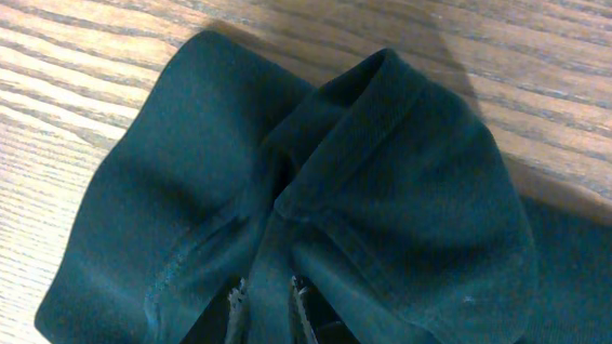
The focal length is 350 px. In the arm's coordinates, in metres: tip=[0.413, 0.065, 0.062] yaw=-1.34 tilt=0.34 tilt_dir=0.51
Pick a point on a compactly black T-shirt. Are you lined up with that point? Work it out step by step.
Compactly black T-shirt: pixel (274, 179)
Spot straight below the gripper: (277, 239)
Error right in the image ≈ -0.003 m
Error up in the image ≈ 0.022 m
Image right, in the arm's axes = (cos(yaw), sin(yaw)) = (cos(-1.34), sin(-1.34)) = (0.229, -0.973)
Image up, in the arm's axes = (-sin(yaw), cos(yaw)) = (0.973, 0.229)
Move = error right * image right + error up * image up = -0.003 * (0.229, -0.973) + 0.022 * (0.973, 0.229) = (0.021, 0.008) m
Goal = tip + move = (0.413, 0.065) + (0.021, 0.008) = (0.434, 0.073) m
Distance to move = sqrt(0.021^2 + 0.008^2) = 0.022 m
Lined up (within 0.02 m)? 0.022 >= 0.02, so no
